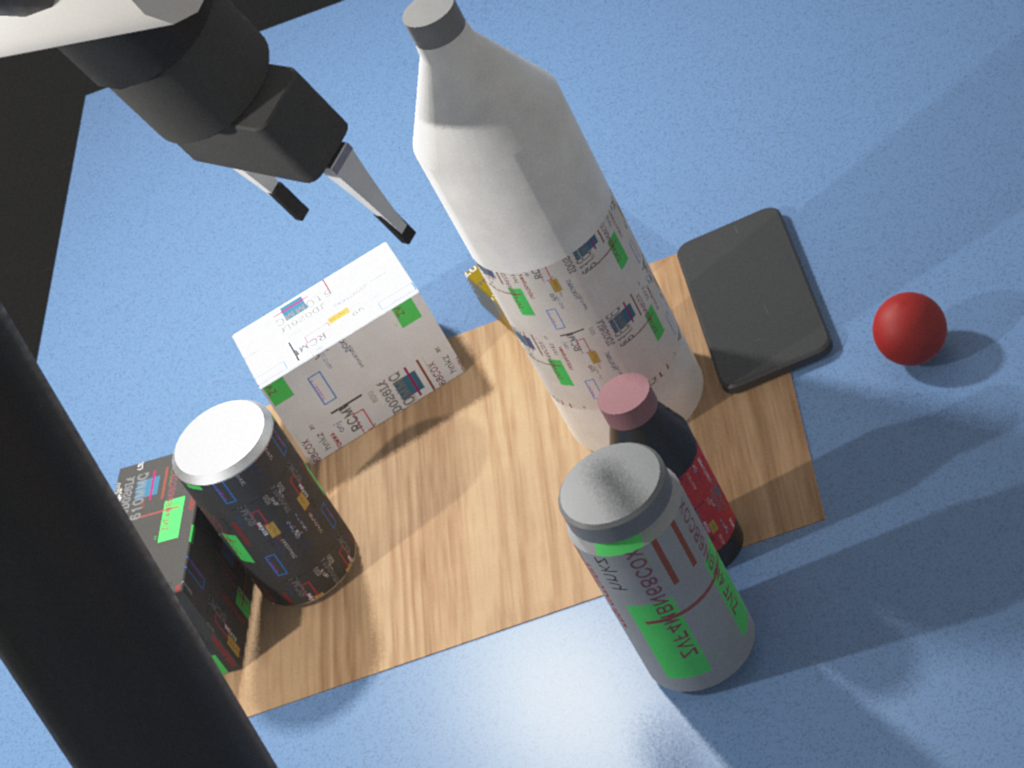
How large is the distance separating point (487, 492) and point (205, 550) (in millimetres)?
174

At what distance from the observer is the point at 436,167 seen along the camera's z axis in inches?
53.13

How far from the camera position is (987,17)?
1.637 metres

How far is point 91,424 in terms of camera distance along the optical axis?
1720 mm

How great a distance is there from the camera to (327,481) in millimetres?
1576

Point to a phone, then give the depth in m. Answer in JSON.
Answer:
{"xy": [753, 301], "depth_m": 1.520}

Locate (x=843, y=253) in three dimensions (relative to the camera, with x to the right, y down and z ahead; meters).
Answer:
(0.205, -0.081, 1.532)

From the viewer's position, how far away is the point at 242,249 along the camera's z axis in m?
1.795

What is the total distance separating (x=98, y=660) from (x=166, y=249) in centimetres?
81.2

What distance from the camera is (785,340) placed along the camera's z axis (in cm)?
148.5

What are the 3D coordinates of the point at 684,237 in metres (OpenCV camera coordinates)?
(0.112, -0.095, 1.604)

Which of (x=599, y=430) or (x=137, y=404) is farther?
(x=137, y=404)

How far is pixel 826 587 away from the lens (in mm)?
1349

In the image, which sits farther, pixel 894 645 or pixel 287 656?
pixel 287 656

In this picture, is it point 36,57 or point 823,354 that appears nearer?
point 823,354

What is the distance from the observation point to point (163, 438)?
1.676m

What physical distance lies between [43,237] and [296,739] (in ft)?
6.728

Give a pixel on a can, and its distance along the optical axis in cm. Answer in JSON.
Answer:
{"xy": [264, 502], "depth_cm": 144.4}

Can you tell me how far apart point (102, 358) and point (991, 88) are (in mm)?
650
